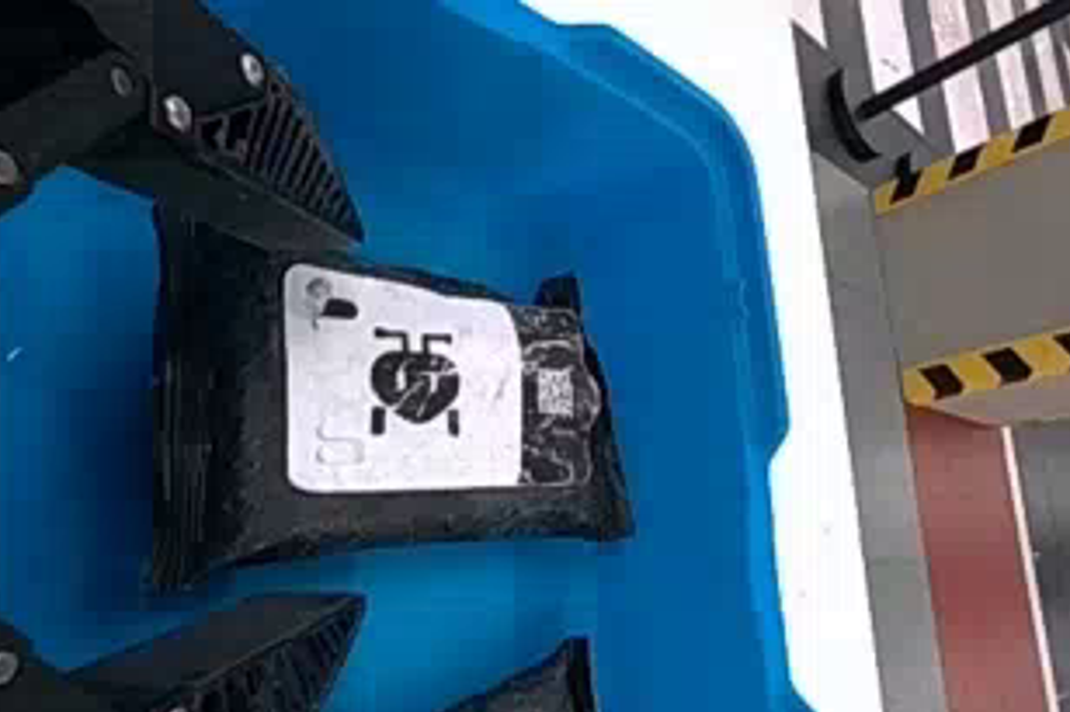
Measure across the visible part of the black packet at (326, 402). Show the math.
Actual span: about 12.7 cm
Edges: (157, 399), (605, 407)
Span in pixels = sqrt((605 - 157)^2 + (407 - 399)^2) = 448 px
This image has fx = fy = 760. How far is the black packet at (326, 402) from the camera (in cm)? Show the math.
Depth = focal length * actual span / span in pixels = 760 * 12.7 / 448 = 21.5 cm
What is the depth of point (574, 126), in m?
0.24
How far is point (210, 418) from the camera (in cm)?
17.4
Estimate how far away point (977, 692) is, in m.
2.36
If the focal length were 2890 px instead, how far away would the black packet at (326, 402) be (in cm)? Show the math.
Depth = focal length * actual span / span in pixels = 2890 * 12.7 / 448 = 81.9 cm
